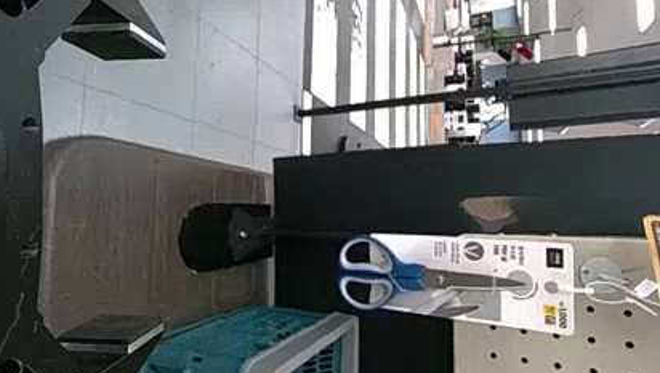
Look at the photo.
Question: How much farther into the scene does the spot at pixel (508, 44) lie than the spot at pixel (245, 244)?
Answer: About 366 centimeters

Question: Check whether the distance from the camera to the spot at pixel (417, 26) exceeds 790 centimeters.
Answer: No

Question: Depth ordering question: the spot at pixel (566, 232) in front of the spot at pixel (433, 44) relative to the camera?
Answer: Yes

